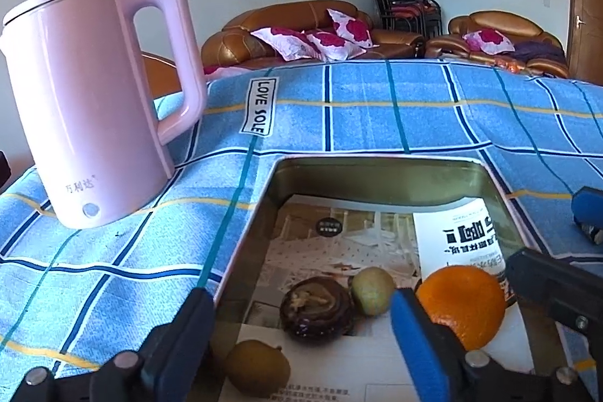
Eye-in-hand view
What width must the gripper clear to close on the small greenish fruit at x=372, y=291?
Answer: 23mm
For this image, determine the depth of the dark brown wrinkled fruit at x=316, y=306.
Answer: 153mm
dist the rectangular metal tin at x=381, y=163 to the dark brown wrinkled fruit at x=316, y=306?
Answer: 115mm
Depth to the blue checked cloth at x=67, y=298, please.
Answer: 185mm
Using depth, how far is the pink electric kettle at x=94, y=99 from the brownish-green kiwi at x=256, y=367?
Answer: 238mm
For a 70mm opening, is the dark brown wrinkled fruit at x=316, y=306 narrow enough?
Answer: yes
